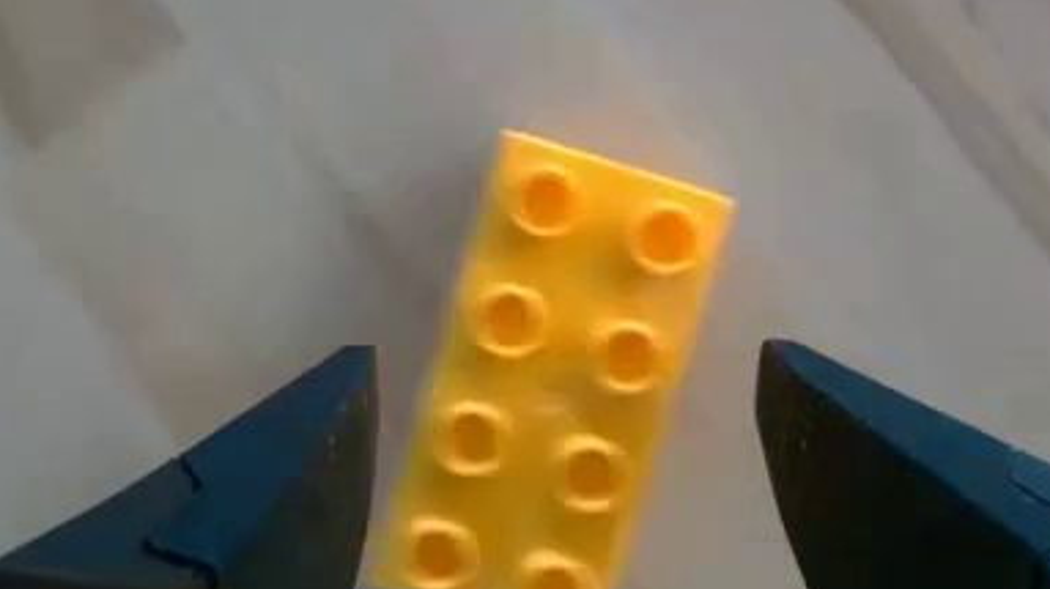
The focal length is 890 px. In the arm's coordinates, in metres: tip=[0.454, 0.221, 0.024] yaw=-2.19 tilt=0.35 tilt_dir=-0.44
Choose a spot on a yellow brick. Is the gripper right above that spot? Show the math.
Yellow brick: at (557, 324)
Going straight down, the gripper lands at: (578, 371)
Gap right in the image: about -0.003 m
Gap up in the image: about 0.006 m
Image right, in the arm's axes = (cos(yaw), sin(yaw)) = (cos(-2.19), sin(-2.19)) = (-0.580, -0.814)
Image up, in the arm's axes = (-sin(yaw), cos(yaw)) = (0.814, -0.580)
Move = gap right * image right + gap up * image up = -0.003 * (-0.580, -0.814) + 0.006 * (0.814, -0.580) = (0.007, -0.001) m
New position = tip + move = (0.454, 0.221) + (0.007, -0.001) = (0.461, 0.220) m
Distance to move = sqrt(0.007^2 + (-0.001)^2) = 0.007 m
Lined up (within 0.02 m)? 0.007 < 0.02, so yes
